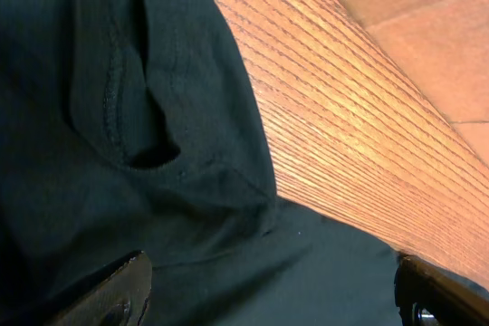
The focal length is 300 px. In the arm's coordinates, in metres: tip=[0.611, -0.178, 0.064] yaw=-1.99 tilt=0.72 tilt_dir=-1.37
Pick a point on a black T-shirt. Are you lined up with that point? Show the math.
Black T-shirt: at (94, 181)
Where the gripper would land if lowered straight down: (199, 224)
Error right in the picture ≈ -0.045 m
Error up in the picture ≈ 0.024 m
Picture right, in the arm's axes = (cos(yaw), sin(yaw)) = (cos(-1.99), sin(-1.99)) = (-0.407, -0.913)
Picture up, in the arm's axes = (-sin(yaw), cos(yaw)) = (0.913, -0.407)
Move = error right · picture right + error up · picture up = -0.045 · (-0.407, -0.913) + 0.024 · (0.913, -0.407) = (0.040, 0.031) m
Target = tip + move = (0.611, -0.178) + (0.040, 0.031) = (0.651, -0.147) m
Distance to move = √(0.040² + 0.031²) = 0.051 m
Lined up (within 0.02 m)? 0.051 ≥ 0.02, so no
